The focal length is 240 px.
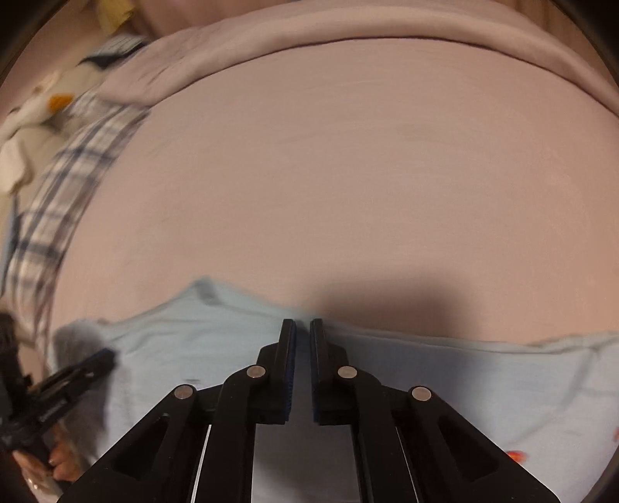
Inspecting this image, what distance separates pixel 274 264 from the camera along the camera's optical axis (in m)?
0.120

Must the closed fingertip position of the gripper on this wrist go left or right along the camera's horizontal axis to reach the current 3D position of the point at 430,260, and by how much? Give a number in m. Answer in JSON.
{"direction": "right", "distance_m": 0.051}

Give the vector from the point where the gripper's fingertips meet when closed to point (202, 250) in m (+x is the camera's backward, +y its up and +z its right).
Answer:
(-0.008, 0.047, -0.066)

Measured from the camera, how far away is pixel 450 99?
136 mm

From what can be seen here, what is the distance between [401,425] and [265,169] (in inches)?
6.20

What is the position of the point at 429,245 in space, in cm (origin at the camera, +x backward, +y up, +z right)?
(-10.0, 1.1, 5.4)

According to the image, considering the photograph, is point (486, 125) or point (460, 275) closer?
point (460, 275)

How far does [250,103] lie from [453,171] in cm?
20.6

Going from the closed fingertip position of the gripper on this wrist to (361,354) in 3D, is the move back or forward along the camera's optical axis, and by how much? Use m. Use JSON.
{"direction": "back", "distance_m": 0.030}

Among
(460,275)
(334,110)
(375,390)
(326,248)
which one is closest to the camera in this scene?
(375,390)

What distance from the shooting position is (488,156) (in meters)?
0.108

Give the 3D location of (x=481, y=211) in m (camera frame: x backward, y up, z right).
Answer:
(-0.098, 0.029, 0.086)

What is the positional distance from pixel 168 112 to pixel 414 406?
48.7 cm

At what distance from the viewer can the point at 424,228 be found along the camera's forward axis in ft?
0.341

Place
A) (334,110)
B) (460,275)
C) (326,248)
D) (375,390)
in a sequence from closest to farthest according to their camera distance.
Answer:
(375,390), (460,275), (326,248), (334,110)

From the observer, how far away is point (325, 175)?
0.133 meters

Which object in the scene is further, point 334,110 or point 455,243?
point 334,110

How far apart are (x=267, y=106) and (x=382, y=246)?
182 millimetres

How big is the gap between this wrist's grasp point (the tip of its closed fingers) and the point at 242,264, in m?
0.054

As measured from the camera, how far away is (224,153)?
0.175 m

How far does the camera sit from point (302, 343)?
109 mm

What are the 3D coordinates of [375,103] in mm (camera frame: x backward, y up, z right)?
(-152, 129, 50)

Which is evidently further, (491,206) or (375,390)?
(491,206)

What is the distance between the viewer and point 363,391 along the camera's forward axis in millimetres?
68

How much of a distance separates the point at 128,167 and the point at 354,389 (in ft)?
1.250

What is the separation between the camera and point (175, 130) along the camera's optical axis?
0.245 m

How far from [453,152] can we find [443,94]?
3.21 inches
